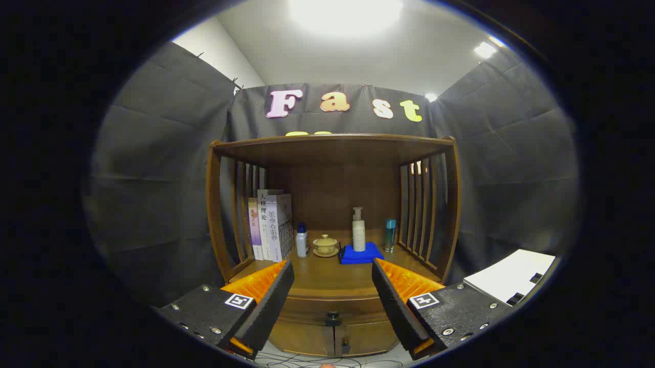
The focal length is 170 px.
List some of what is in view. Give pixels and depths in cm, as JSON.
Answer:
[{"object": "small white bottle", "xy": [302, 242], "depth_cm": 51.9}, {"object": "folded blue cloth", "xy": [361, 254], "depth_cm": 51.1}, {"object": "drawer", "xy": [330, 305], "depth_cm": 28.6}, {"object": "saucer", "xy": [326, 255], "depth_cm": 52.1}, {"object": "pump bottle", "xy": [358, 229], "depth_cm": 55.5}, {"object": "brown wooden cabinet", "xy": [332, 204], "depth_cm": 64.5}]

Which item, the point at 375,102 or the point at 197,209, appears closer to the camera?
the point at 197,209

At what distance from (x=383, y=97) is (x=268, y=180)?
1.245m

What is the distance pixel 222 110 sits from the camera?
954 millimetres

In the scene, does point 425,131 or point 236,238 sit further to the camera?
point 425,131

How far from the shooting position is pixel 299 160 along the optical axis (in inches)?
20.05

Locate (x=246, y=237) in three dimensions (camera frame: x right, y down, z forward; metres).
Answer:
(-0.261, 0.165, 0.446)

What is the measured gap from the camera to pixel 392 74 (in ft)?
6.142

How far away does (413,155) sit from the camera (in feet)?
1.380

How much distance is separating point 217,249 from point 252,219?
0.185 metres

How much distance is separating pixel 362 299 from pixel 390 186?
1.602 ft

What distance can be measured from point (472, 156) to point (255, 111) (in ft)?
5.417

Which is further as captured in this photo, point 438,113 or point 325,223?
point 438,113

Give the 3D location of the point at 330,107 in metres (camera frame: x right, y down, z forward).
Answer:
(-0.013, -0.753, 1.174)

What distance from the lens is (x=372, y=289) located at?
0.323 meters

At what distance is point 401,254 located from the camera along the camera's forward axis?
51.0 cm

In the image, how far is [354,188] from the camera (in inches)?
25.37

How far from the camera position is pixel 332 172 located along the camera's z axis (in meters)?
0.645
